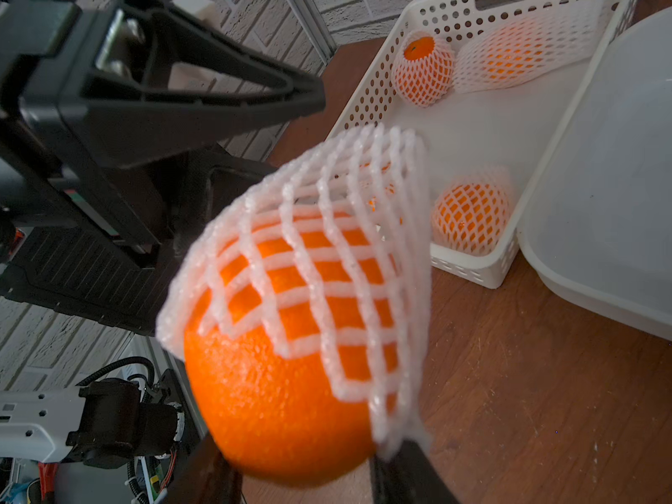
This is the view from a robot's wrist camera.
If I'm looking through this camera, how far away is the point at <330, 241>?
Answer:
7.0 cm.
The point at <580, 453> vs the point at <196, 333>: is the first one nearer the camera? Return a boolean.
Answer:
False
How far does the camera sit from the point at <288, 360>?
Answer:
6.1 cm.
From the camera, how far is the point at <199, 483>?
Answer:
5.9 cm.
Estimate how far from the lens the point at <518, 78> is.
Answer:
35.2 cm.
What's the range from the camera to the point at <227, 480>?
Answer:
7.0 cm.
